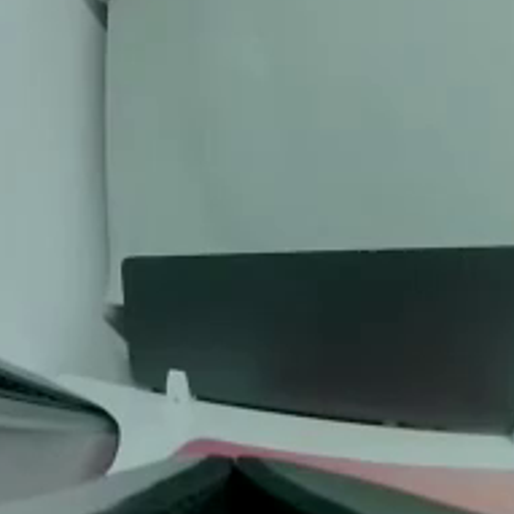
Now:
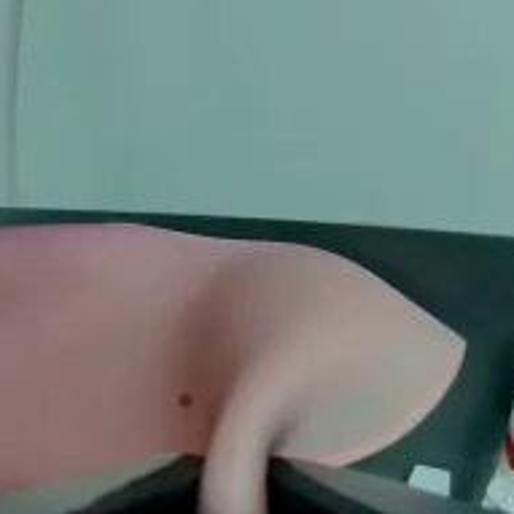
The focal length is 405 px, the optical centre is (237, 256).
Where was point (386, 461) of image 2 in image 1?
[495, 405]
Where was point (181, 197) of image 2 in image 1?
[288, 241]
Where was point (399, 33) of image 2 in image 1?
[454, 107]
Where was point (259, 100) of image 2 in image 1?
[350, 161]
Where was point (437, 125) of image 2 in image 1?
[487, 172]
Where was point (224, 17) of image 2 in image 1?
[313, 95]
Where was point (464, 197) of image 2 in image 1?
[512, 222]
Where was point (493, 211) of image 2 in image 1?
out of view
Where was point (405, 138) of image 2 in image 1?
[465, 184]
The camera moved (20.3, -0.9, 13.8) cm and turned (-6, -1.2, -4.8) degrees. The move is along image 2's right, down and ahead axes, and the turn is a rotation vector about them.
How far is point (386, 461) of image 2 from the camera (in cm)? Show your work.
In image 1: (495, 405)
Lens distortion: too large to triangulate
Estimated depth ≈ 31.9 cm
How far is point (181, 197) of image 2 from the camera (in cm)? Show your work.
In image 1: (288, 241)
Lens distortion: small
With the camera's turn undone = (288, 241) rotated by (6, 1.2, 4.8) degrees = (300, 203)
Shift in x = 300 − 181 = 119 px
Pixels from centre = 300 − 237 = 63 px
Depth = (focal length × move right − pixels from centre × move ahead) / shift = (405 × 20.3 − 63 × 13.8) / 119 = (8221.5 − 869.4) / 119 = 7352.1 / 119 = 61.8 cm
